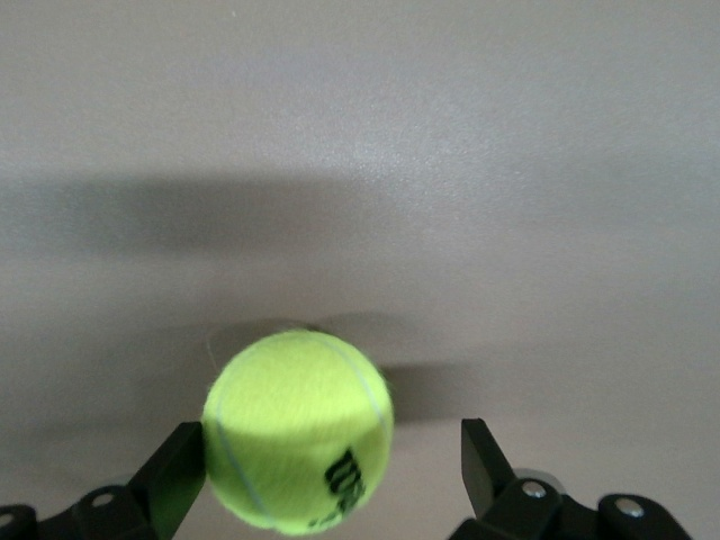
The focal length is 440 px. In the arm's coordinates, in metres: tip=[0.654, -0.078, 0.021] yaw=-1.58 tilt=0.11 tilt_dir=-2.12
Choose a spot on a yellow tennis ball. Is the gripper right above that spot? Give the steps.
Yellow tennis ball: at (298, 431)
Going straight down, the gripper lands at: (334, 430)
Error right in the image: about -0.011 m
Error up in the image: about 0.016 m
Image right, in the arm's axes = (cos(yaw), sin(yaw)) = (cos(-1.58), sin(-1.58)) = (-0.009, -1.000)
Image up, in the arm's axes = (-sin(yaw), cos(yaw)) = (1.000, -0.009)
Move = error right * image right + error up * image up = -0.011 * (-0.009, -1.000) + 0.016 * (1.000, -0.009) = (0.016, 0.011) m
Goal = tip + move = (0.654, -0.078) + (0.016, 0.011) = (0.670, -0.067) m
Length of the move = sqrt(0.016^2 + 0.011^2) = 0.019 m
Lined up (within 0.02 m)? 0.019 < 0.02, so yes
